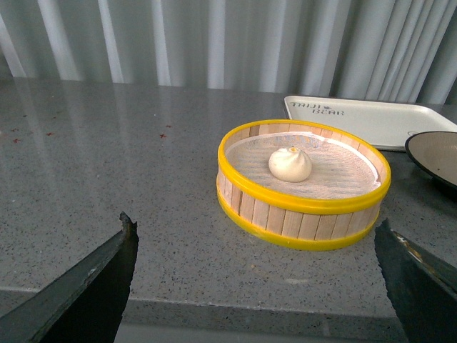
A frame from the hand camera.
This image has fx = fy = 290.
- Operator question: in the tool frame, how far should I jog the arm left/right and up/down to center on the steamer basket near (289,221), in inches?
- 2.2 inches right; 4.7 inches down.
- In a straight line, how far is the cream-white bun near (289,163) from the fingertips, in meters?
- About 0.278 meters.
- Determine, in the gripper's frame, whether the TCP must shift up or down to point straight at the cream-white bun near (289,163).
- Down.
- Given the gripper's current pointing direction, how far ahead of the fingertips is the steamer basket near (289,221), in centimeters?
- About 15.6 centimeters.
